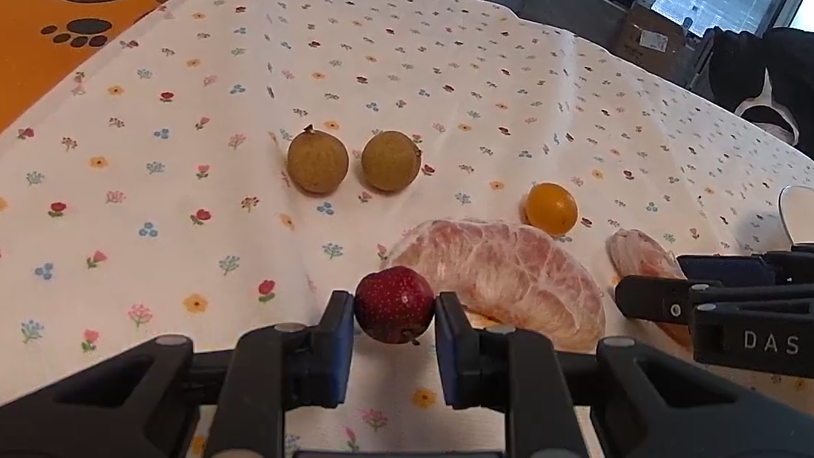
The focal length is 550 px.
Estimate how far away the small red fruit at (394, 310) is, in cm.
15.9
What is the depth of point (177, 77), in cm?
25.3
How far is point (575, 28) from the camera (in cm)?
263.2
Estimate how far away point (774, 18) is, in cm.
213.9
